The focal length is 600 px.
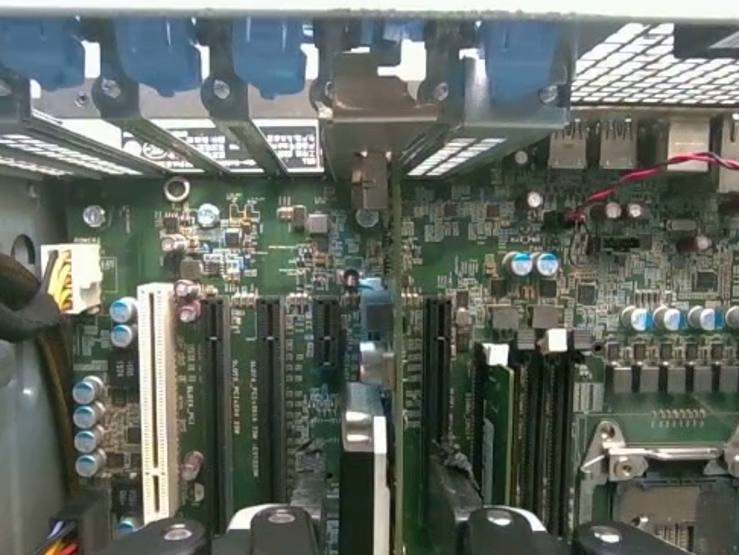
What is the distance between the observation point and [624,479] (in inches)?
9.01

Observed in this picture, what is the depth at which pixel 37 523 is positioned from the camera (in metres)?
0.20

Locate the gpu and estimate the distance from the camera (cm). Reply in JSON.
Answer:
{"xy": [364, 522], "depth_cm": 14.8}

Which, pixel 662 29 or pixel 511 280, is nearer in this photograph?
pixel 662 29

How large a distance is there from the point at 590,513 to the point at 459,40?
7.65 inches

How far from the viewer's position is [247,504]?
224mm

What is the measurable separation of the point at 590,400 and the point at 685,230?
7.3 cm

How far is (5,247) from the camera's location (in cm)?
18.6

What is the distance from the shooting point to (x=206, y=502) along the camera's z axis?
0.22 m

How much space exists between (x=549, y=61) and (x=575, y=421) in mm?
165

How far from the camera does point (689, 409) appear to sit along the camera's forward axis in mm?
234

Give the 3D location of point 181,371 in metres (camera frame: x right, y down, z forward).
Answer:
(-0.070, 0.035, 0.220)

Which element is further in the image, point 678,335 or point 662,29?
point 678,335

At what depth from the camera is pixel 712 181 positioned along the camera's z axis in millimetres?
202

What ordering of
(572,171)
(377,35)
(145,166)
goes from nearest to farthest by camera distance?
(377,35) → (145,166) → (572,171)

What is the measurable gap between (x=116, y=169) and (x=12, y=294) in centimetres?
5.0

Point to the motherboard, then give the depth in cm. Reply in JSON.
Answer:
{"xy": [581, 295], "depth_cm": 22.8}

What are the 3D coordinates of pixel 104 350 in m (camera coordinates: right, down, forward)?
(-0.098, 0.027, 0.218)

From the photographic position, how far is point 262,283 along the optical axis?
0.22 m
